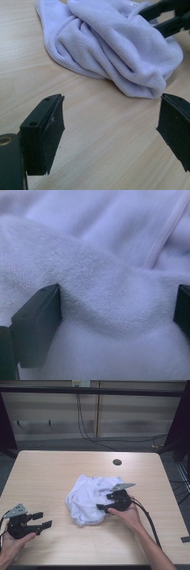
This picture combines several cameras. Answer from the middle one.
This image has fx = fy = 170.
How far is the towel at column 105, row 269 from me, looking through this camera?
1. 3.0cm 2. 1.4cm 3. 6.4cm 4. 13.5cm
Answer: 4
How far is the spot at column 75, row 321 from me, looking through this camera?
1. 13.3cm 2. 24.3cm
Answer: 1
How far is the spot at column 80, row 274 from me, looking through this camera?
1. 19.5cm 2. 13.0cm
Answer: 2
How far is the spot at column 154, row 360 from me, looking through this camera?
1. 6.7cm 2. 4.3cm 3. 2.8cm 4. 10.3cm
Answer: 4
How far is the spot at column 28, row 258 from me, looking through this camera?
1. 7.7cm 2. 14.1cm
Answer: 2
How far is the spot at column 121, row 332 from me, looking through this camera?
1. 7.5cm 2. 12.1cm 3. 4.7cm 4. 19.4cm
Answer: 2
